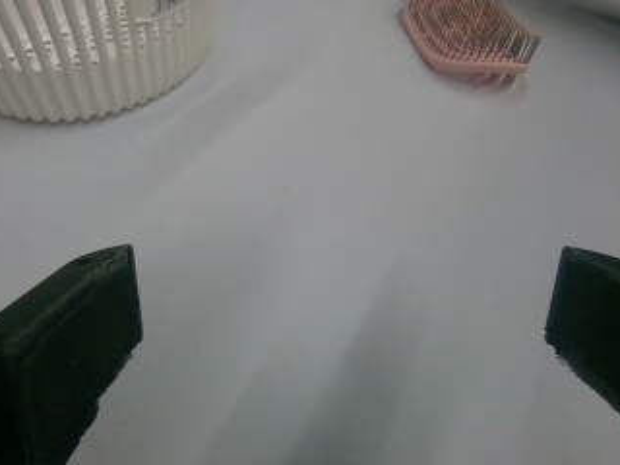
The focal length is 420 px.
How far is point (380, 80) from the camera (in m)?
0.271
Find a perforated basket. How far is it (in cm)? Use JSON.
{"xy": [57, 61], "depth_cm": 18.1}
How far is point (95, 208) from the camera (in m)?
0.180
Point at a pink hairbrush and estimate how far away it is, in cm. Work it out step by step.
Position in the image: (467, 33)
Edge pixels: (411, 39), (539, 39)
Span in the image = 539 - 411 = 128 px
Real span ≈ 9.5 cm
Distance = focal length * real span / span in the image = 420 * 9.5 / 128 = 31.2 cm
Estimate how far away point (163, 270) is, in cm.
16.7
